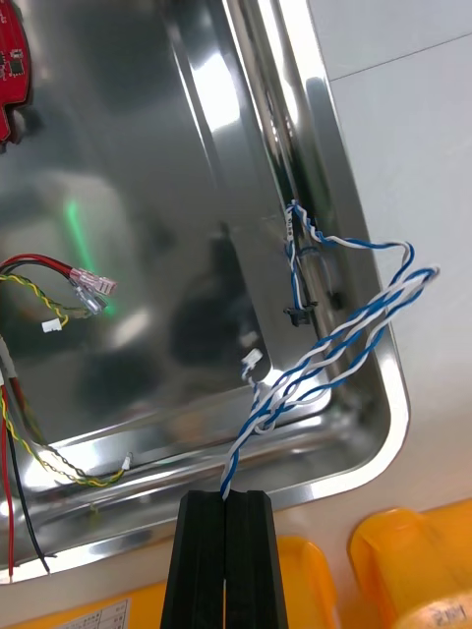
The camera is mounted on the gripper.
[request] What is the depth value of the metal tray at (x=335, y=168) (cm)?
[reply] 16.8 cm
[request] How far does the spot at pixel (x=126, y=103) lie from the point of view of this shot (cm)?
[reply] 19.1 cm
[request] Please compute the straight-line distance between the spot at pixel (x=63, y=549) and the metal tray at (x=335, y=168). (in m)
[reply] 0.235 m
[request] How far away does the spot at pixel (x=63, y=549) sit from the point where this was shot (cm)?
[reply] 20.4 cm
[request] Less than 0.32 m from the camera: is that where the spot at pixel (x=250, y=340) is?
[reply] yes
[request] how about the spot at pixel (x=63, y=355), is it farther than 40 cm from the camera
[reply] no
